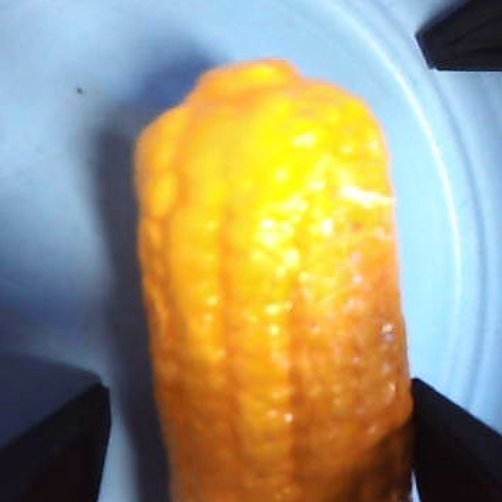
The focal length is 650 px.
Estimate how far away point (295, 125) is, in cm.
10.0
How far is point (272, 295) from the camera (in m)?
0.098
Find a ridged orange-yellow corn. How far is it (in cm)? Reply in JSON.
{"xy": [266, 236], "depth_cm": 9.7}
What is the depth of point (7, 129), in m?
0.131
